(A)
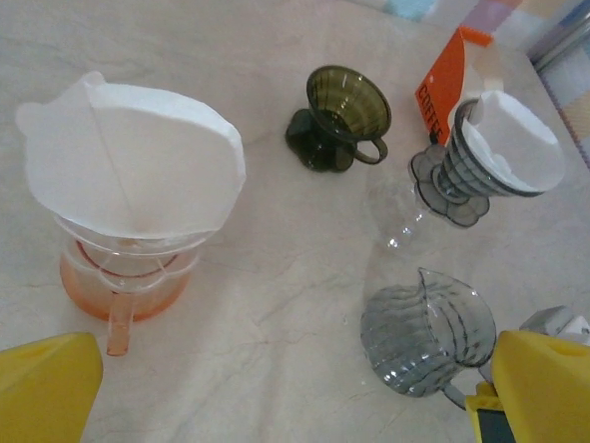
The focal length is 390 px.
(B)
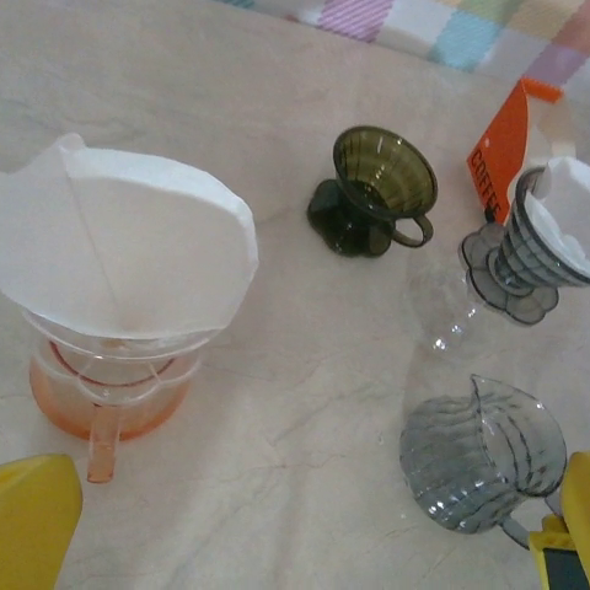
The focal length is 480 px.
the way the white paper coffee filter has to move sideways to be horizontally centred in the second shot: right.
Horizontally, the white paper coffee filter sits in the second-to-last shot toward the left.
